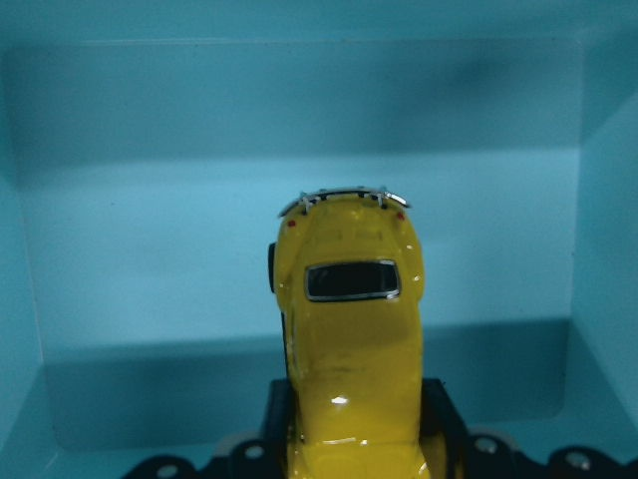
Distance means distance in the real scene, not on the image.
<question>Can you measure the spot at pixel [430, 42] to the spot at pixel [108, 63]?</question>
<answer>~164 mm.</answer>
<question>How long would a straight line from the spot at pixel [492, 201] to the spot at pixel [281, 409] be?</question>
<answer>~184 mm.</answer>
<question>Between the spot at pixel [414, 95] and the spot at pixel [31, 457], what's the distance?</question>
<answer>~285 mm.</answer>
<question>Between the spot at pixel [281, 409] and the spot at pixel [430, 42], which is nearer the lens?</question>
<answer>The spot at pixel [281, 409].</answer>
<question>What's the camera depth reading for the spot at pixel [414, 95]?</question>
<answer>~246 mm.</answer>
